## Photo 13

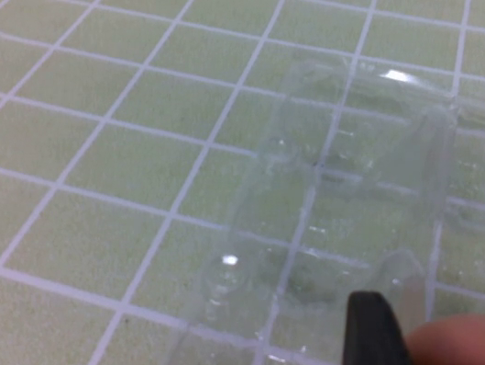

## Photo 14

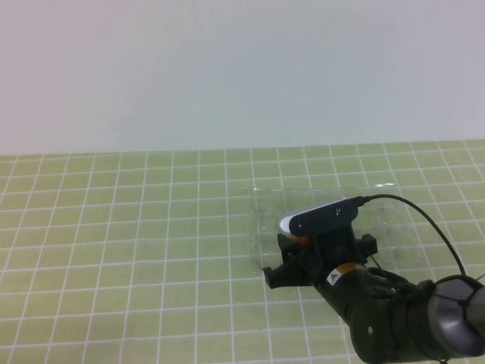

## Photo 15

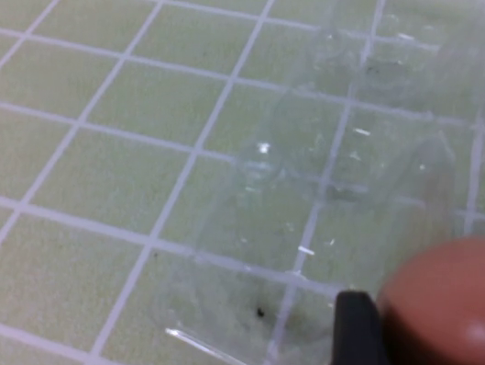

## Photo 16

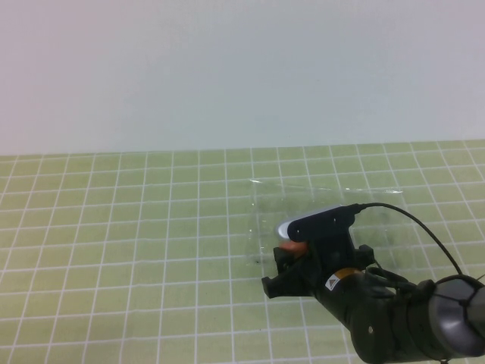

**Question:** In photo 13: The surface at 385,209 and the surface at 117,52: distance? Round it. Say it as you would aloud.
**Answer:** Fourteen centimetres

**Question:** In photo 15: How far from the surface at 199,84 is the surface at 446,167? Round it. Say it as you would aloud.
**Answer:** Ten centimetres

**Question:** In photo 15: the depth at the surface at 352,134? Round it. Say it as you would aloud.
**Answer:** Twenty centimetres

